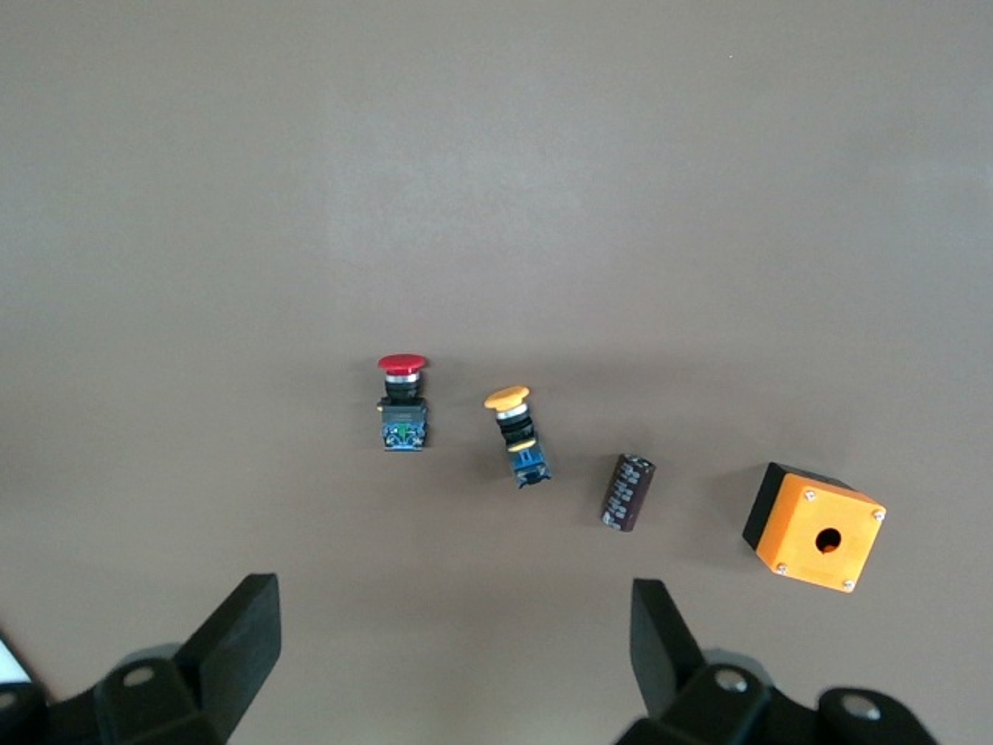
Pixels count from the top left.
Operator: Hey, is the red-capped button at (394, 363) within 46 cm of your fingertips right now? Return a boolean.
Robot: True
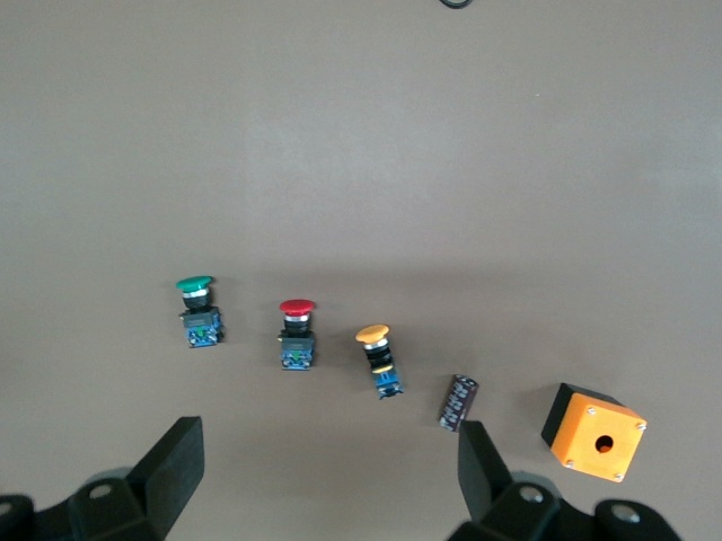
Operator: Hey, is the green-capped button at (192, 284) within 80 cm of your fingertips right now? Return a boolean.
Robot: True
